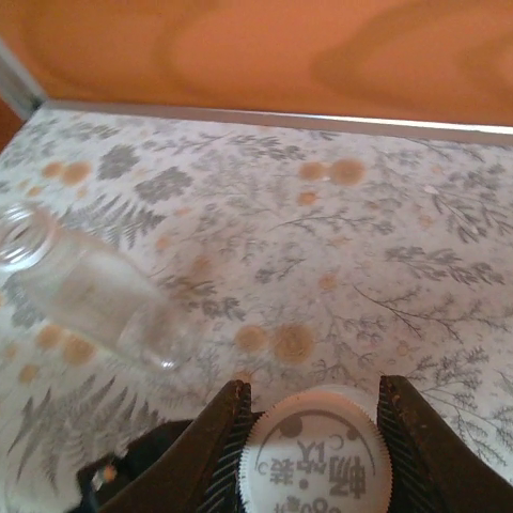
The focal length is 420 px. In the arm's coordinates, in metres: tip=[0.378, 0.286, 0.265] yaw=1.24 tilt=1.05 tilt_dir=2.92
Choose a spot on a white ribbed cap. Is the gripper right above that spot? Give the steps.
White ribbed cap: pixel (313, 461)
Spot straight below the gripper: (374, 486)
Offset right in the picture ≈ 0.003 m
Offset up in the picture ≈ -0.016 m (measured parallel to the ground, though from here the point appears above the landing spot)
Picture right, in the arm's axes = (cos(yaw), sin(yaw)) = (cos(1.24), sin(1.24)) = (0.325, 0.946)
Picture up, in the arm's axes = (-sin(yaw), cos(yaw)) = (-0.946, 0.325)
Move = offset right · picture right + offset up · picture up = 0.003 · (0.325, 0.946) + (-0.016) · (-0.946, 0.325) = (0.016, -0.002) m
Target = tip + move = (0.378, 0.286) + (0.016, -0.002) = (0.394, 0.284) m
Distance to move = √(0.016² + (-0.002)²) = 0.016 m
Lined up (within 0.02 m)? 0.016 < 0.02, so yes
